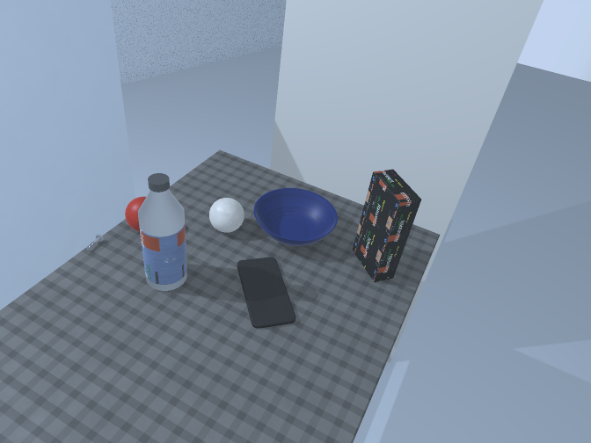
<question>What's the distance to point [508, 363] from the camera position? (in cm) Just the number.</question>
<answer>179.8</answer>
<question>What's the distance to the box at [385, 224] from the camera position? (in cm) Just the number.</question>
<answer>78.1</answer>
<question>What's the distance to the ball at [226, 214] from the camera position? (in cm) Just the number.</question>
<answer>86.1</answer>
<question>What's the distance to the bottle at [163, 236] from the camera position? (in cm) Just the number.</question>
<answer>69.9</answer>
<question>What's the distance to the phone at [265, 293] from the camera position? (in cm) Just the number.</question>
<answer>78.6</answer>
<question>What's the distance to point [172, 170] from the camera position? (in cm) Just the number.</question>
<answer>252.2</answer>
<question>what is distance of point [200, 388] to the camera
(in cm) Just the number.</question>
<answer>64.7</answer>
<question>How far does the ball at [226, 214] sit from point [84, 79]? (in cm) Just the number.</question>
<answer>52.8</answer>
